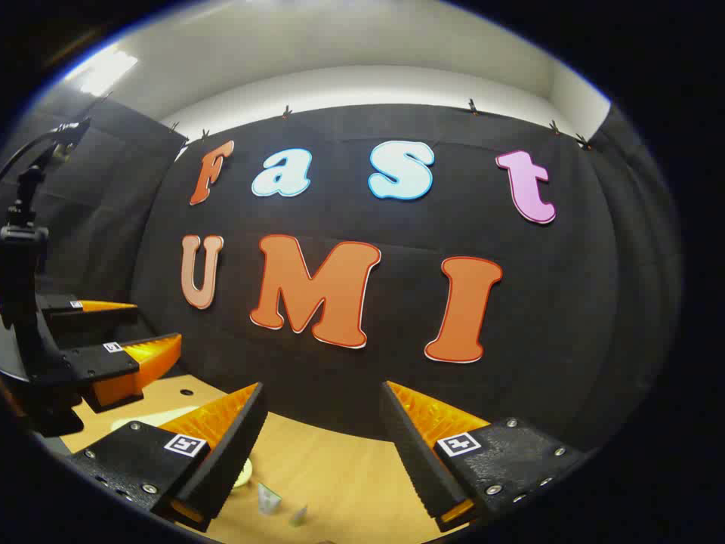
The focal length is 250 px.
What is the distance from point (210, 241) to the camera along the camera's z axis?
2.394 feet

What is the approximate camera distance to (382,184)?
618 millimetres

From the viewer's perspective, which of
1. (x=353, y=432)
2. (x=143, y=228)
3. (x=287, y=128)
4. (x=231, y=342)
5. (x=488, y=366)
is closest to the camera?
(x=488, y=366)

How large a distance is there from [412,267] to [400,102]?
689mm

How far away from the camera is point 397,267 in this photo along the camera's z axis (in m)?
0.57

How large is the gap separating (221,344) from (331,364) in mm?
396

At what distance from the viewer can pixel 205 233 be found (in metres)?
0.75

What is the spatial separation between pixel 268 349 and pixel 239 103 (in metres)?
1.46

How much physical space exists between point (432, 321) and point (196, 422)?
1.711 feet

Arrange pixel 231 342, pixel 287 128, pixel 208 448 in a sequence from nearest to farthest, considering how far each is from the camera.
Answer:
pixel 208 448
pixel 231 342
pixel 287 128

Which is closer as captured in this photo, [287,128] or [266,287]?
[266,287]

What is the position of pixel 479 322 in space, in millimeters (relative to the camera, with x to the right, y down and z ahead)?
(276, 126, 508)

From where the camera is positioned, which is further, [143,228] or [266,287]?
[143,228]

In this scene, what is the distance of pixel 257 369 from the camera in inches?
25.23

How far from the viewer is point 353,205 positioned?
2.052ft

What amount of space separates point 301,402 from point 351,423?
0.16m

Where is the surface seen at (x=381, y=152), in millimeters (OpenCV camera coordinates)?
(70, -397, 638)

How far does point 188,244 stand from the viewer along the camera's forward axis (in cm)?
76.7

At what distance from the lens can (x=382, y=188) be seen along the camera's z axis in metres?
0.61

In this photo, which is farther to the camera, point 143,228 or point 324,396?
point 143,228

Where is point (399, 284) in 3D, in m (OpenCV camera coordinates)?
(0.088, 0.032, 0.562)

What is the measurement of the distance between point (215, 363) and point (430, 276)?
0.76 meters

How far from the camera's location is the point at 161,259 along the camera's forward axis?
2.669 ft
